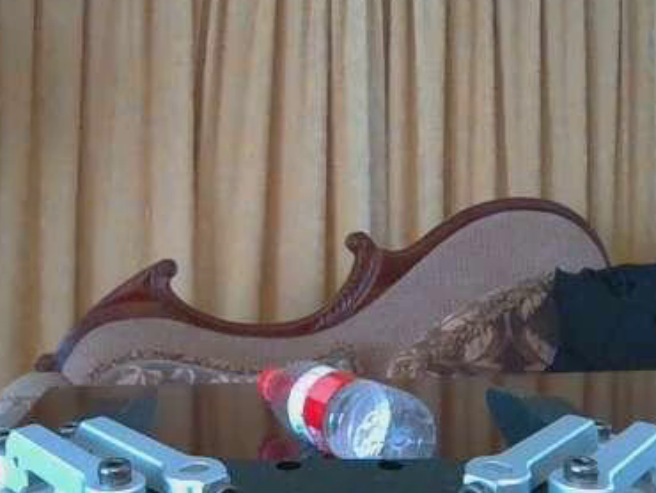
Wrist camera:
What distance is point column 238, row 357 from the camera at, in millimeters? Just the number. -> 1870
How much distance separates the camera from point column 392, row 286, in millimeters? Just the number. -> 2070
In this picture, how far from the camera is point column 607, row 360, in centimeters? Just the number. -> 151.5
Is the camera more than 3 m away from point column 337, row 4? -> No
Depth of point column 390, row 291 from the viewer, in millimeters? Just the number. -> 2062
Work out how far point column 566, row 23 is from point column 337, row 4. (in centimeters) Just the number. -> 92.0
